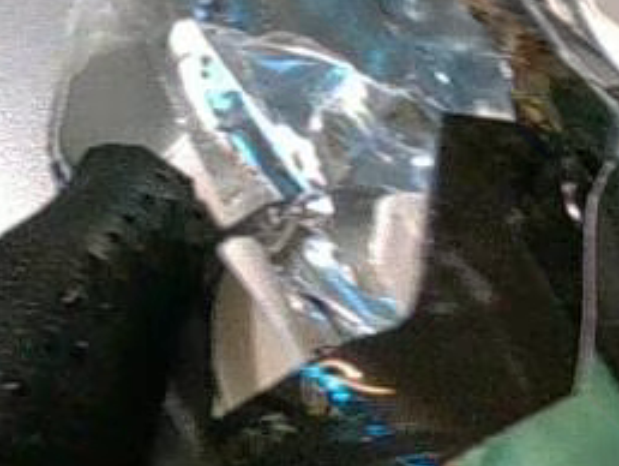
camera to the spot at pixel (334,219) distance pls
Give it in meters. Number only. 0.088
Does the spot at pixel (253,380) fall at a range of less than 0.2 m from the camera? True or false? true
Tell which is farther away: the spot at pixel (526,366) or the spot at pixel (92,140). spot at pixel (92,140)
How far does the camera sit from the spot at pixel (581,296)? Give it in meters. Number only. 0.081
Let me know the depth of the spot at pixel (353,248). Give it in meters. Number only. 0.086
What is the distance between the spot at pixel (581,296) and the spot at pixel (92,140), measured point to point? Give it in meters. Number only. 0.051
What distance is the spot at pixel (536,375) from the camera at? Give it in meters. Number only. 0.077
